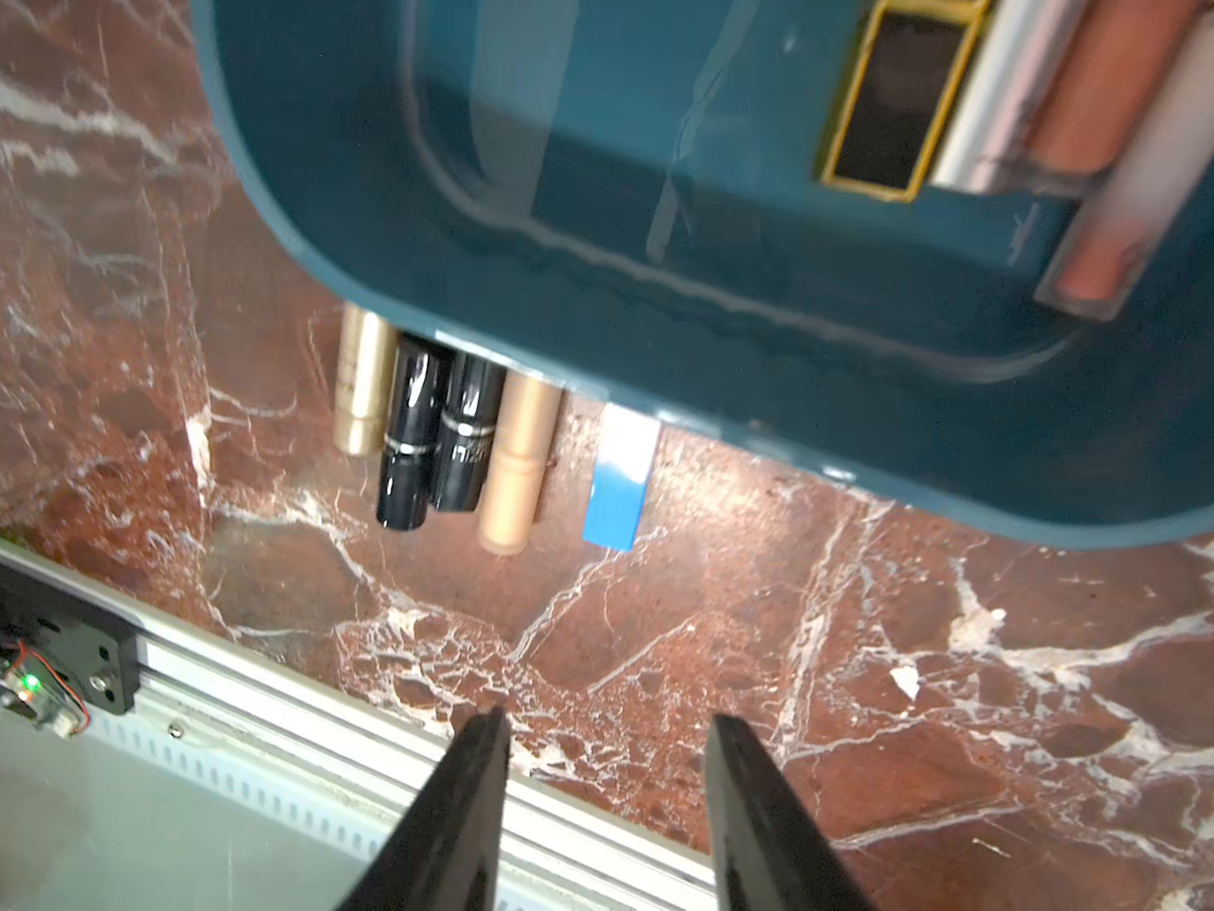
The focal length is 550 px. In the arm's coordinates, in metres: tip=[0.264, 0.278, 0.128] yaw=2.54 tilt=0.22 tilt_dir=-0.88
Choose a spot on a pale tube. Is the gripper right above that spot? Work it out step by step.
Pale tube: pixel (530, 402)
Going straight down, the gripper lands at: (676, 436)
Gap right in the picture ≈ -0.049 m
Gap up in the picture ≈ 0.015 m
Picture right, in the arm's axes = (cos(yaw), sin(yaw)) = (cos(2.54), sin(2.54)) = (-0.824, 0.566)
Picture up, in the arm's axes = (-sin(yaw), cos(yaw)) = (-0.566, -0.824)
Move = gap right · picture right + gap up · picture up = -0.049 · (-0.824, 0.566) + 0.015 · (-0.566, -0.824) = (0.032, -0.040) m
Target = tip + move = (0.264, 0.278) + (0.032, -0.040) = (0.296, 0.238) m
Length of the move = √(0.032² + (-0.040)²) = 0.051 m
Lined up (within 0.02 m)? 0.051 ≥ 0.02, so no
